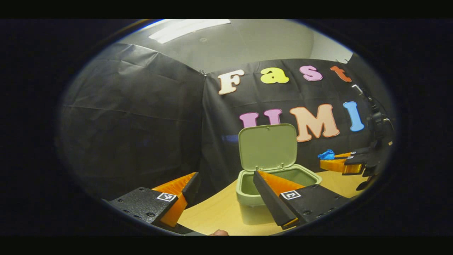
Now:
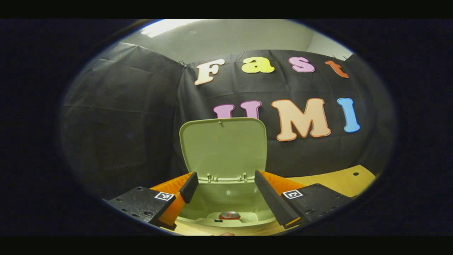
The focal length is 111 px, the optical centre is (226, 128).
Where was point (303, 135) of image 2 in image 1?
[317, 136]
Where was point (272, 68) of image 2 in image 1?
[287, 79]
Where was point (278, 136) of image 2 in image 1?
[297, 138]
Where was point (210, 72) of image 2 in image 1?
[232, 82]
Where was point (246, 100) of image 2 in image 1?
[268, 109]
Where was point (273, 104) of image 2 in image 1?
[291, 111]
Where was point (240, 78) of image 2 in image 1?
[261, 89]
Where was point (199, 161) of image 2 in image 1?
[251, 156]
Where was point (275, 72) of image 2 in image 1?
[289, 82]
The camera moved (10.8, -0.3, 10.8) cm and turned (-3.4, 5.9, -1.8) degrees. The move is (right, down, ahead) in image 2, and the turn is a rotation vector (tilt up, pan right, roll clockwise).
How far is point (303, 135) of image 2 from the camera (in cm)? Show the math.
In image 1: (317, 136)
Lens distortion: too large to triangulate
Depth by eye ≈ 52.6 cm
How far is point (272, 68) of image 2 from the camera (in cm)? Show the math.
In image 1: (287, 79)
Lens distortion: too large to triangulate
Depth by eye ≈ 64.8 cm
